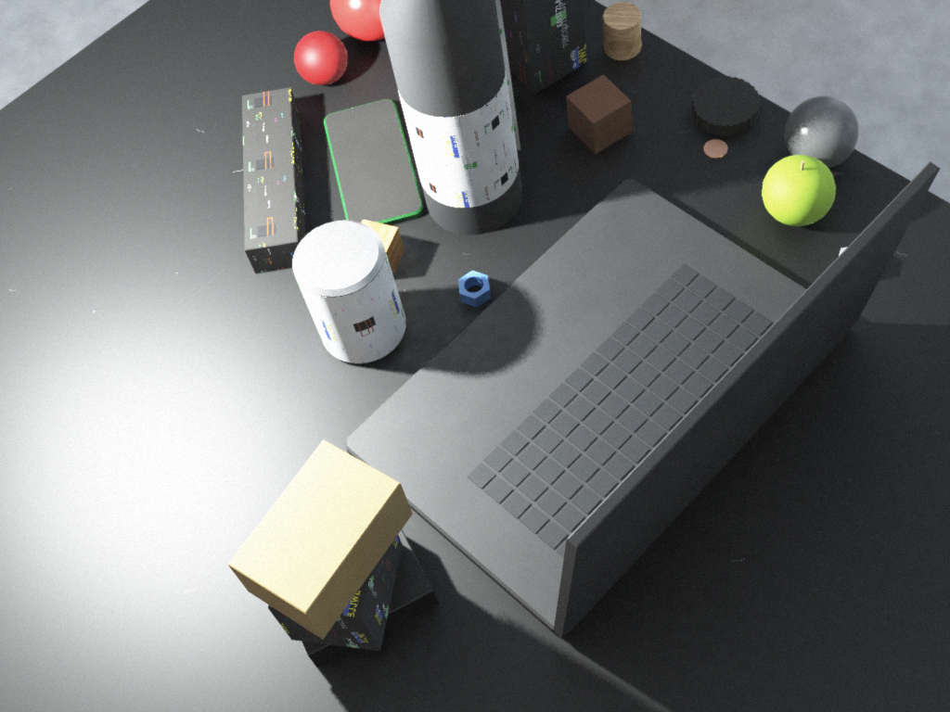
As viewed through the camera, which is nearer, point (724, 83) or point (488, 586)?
point (488, 586)

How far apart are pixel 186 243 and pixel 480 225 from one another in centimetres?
27.5

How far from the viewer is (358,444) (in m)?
1.016

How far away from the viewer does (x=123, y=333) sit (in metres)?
1.118

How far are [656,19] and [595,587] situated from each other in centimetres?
160.2

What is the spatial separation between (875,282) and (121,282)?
0.653 m

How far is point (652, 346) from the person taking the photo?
1.029 m

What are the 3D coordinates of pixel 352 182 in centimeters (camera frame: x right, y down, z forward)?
(-11.3, -16.0, 116.5)

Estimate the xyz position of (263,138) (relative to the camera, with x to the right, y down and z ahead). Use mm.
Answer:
(-195, -201, 1169)

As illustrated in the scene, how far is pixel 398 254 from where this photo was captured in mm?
1116

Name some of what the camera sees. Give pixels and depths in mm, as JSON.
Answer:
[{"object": "laptop", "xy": [610, 391], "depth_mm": 1013}, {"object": "cylinder", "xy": [622, 31], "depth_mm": 1181}]

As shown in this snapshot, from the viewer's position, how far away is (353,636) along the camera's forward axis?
884 millimetres

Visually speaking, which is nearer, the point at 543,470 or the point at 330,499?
the point at 330,499

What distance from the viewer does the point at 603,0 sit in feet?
7.559

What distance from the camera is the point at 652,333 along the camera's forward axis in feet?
3.398

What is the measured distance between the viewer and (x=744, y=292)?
1.046 metres

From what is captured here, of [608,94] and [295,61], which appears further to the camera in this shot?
[295,61]

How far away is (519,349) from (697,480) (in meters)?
0.203
